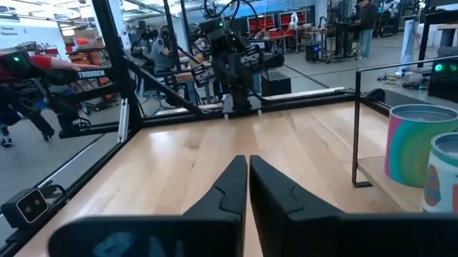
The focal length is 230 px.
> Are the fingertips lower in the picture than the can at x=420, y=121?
Yes.
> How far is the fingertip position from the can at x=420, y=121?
It measures 242 mm.
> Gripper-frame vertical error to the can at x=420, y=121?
The gripper should go 26 mm down.
